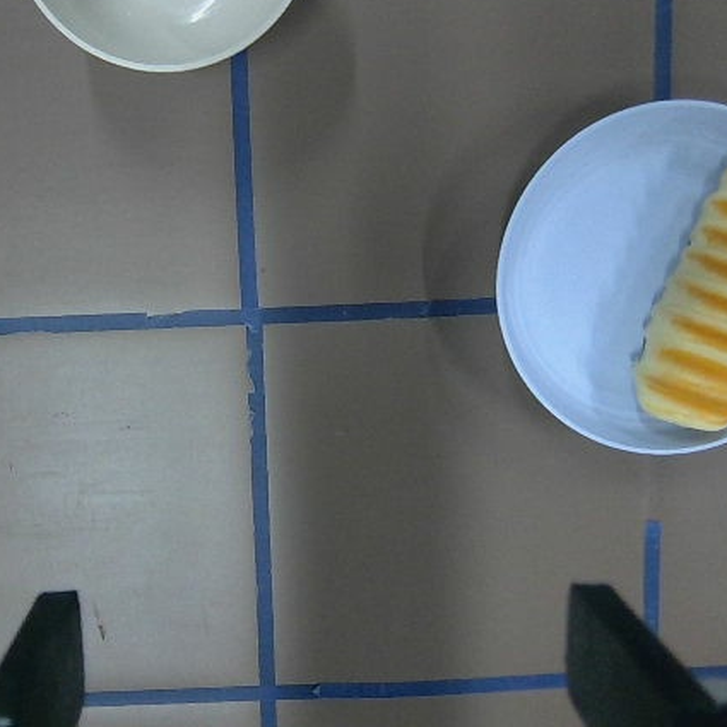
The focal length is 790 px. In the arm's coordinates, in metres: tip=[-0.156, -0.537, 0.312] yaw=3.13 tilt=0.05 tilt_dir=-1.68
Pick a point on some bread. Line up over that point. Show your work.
Bread: pixel (724, 322)
Spot straight below the gripper: (280, 380)
Error right in the image ≈ 0.241 m
Error up in the image ≈ 0.034 m
Image right, in the arm's axes = (cos(yaw), sin(yaw)) = (cos(3.13), sin(3.13)) = (-1.000, 0.012)
Image up, in the arm's axes = (-sin(yaw), cos(yaw)) = (-0.012, -1.000)
Move = error right × image right + error up × image up = 0.241 × (-1.000, 0.012) + 0.034 × (-0.012, -1.000) = (-0.241, -0.031) m
New position = tip + move = (-0.156, -0.537) + (-0.241, -0.031) = (-0.397, -0.568) m
Length of the move = √((-0.241)² + (-0.031)²) = 0.243 m
Lined up already (within 0.02 m)? 0.243 ≥ 0.02, so no
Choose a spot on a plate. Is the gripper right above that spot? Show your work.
Plate: pixel (570, 274)
Spot straight below the gripper: (280, 380)
Error right in the image ≈ 0.171 m
Error up in the image ≈ 0.061 m
Image right, in the arm's axes = (cos(yaw), sin(yaw)) = (cos(3.13), sin(3.13)) = (-1.000, 0.012)
Image up, in the arm's axes = (-sin(yaw), cos(yaw)) = (-0.012, -1.000)
Move = error right × image right + error up × image up = 0.171 × (-1.000, 0.012) + 0.061 × (-0.012, -1.000) = (-0.172, -0.059) m
New position = tip + move = (-0.156, -0.537) + (-0.172, -0.059) = (-0.328, -0.596) m
Length of the move = √((-0.172)² + (-0.059)²) = 0.182 m
Lined up (within 0.02 m)? 0.182 ≥ 0.02, so no
